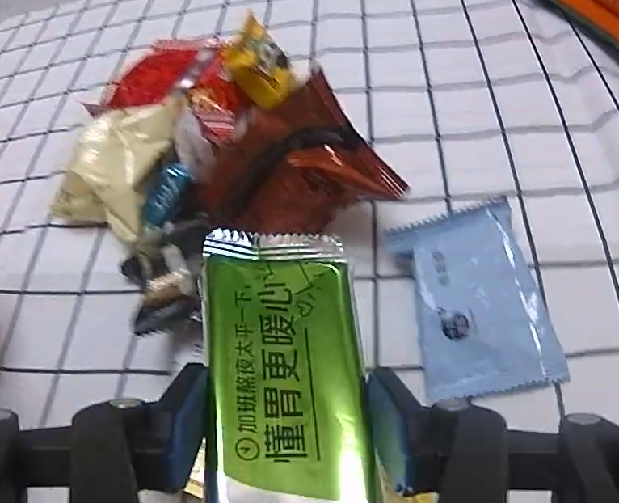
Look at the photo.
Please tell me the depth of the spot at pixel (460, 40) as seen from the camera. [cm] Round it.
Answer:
38 centimetres.
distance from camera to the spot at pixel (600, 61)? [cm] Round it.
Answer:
35 centimetres.
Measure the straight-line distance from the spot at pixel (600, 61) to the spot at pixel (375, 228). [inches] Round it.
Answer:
8 inches.
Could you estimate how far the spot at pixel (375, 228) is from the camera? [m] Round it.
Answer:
0.29 metres.
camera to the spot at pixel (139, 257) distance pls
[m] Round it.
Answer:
0.28 metres.
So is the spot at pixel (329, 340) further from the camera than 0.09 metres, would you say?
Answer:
Yes.
